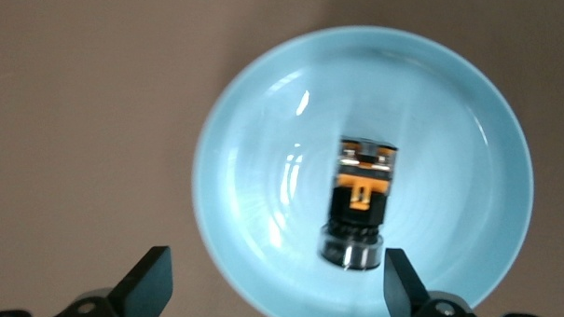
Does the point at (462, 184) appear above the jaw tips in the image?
Yes.
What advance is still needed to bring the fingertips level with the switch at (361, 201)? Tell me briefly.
Close to 0.022 m.
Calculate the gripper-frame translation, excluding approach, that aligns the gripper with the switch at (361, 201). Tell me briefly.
0.041 m right and 0.025 m up, roughly.
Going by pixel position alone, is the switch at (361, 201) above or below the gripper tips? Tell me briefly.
The switch at (361, 201) appears above the gripper tips in the photo.
